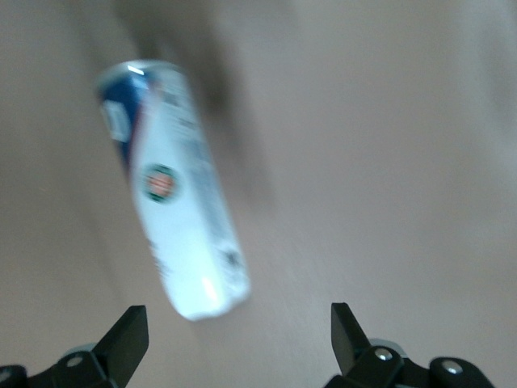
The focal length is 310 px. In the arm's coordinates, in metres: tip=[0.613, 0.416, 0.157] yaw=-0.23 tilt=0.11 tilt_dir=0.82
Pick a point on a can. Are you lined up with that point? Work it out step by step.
Can: at (149, 112)
Going straight down, the gripper lands at: (240, 249)
Offset right in the picture ≈ -0.068 m
Offset up in the picture ≈ 0.122 m
Picture right, in the arm's axes = (cos(yaw), sin(yaw)) = (cos(-0.23), sin(-0.23)) = (0.974, -0.228)
Picture up, in the arm's axes = (-sin(yaw), cos(yaw)) = (0.228, 0.974)
Move = offset right * picture right + offset up * picture up = -0.068 * (0.974, -0.228) + 0.122 * (0.228, 0.974) = (-0.038, 0.134) m
New position = tip + move = (0.613, 0.416) + (-0.038, 0.134) = (0.575, 0.550) m
Length of the move = sqrt((-0.038)^2 + 0.134^2) = 0.139 m
Lined up (within 0.02 m)? 0.139 >= 0.02, so no
